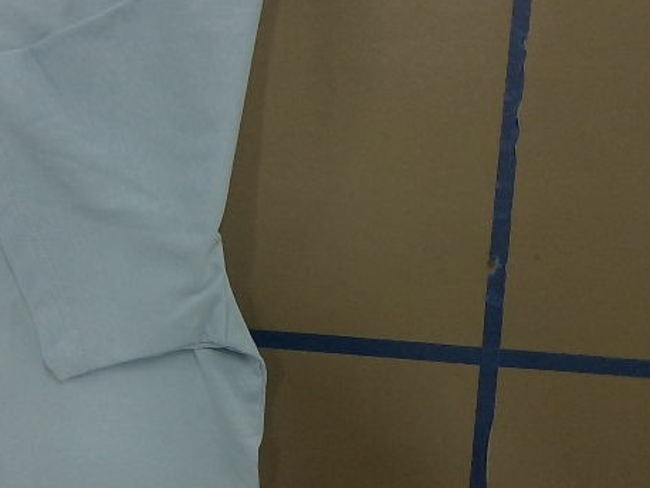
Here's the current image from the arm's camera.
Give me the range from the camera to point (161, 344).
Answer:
35.7 cm
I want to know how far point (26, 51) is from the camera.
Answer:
34.9 cm
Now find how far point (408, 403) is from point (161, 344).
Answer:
13.9 cm
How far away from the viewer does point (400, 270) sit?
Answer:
36.4 cm
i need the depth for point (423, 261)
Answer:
36.4 cm
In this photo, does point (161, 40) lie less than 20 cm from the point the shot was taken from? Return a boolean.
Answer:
False
